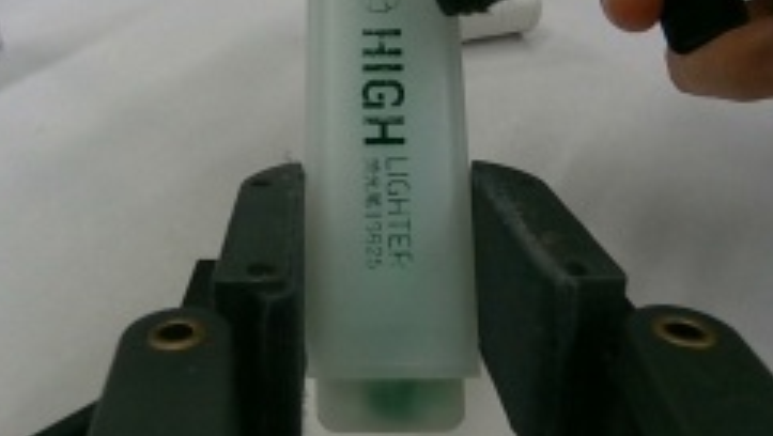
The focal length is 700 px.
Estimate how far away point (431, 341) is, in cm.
8.4
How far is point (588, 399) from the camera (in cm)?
7.3
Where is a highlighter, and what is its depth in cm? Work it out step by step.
Position in the image: (389, 200)
Edges: (308, 113), (462, 106)
Size in pixels = √((462 - 308)² + (113 - 106)²) = 154 px
Physical size ≈ 2.0 cm
Distance from the camera = focal length · physical size / size in pixels = 700 · 2.0 / 154 = 9.1 cm
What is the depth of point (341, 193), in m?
0.088
